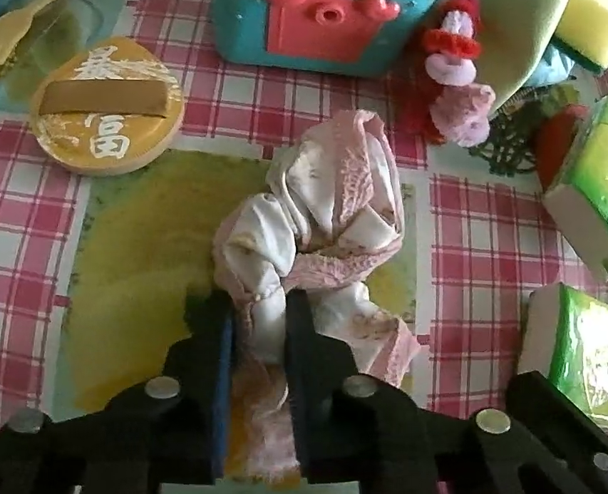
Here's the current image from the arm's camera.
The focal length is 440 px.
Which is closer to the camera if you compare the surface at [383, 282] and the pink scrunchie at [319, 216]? That's the pink scrunchie at [319, 216].
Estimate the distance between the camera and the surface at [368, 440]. Approximately 7.2 cm.
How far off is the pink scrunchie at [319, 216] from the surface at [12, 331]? It comes to 10.1 cm.
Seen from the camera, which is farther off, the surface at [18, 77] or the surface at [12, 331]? Looks like the surface at [18, 77].
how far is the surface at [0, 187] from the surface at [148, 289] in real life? Approximately 6.5 cm.
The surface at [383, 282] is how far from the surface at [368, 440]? approx 7.9 cm
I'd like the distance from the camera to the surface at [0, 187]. I'd say 12.4 cm.
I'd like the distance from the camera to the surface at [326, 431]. Estimated at 7.6 cm.
